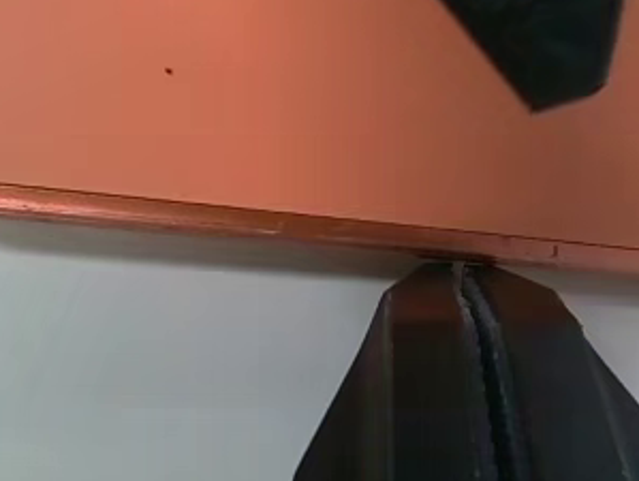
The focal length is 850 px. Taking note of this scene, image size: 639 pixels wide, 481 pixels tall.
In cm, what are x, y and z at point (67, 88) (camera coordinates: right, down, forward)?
(-2.4, -1.4, 8.2)

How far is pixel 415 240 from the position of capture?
8.7 cm

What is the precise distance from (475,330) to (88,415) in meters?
0.043

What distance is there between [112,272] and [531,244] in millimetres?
46

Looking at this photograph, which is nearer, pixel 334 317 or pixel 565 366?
pixel 565 366

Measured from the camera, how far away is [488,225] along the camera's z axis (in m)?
0.087

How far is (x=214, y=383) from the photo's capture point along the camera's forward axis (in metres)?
0.093

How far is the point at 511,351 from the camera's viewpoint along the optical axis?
70 mm

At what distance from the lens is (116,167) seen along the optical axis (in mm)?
83

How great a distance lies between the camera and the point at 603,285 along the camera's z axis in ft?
0.348

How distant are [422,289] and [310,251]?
2.0cm

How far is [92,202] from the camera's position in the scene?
8.2 cm

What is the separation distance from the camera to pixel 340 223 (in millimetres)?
86

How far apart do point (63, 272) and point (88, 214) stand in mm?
15

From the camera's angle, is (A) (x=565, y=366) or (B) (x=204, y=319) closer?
(A) (x=565, y=366)

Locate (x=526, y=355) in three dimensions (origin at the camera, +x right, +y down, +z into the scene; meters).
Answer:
(0.017, 0.010, 0.070)

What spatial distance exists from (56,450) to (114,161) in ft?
0.103

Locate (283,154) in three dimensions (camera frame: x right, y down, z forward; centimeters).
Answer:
(-0.3, -0.9, 8.5)

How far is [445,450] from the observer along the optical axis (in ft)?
0.200
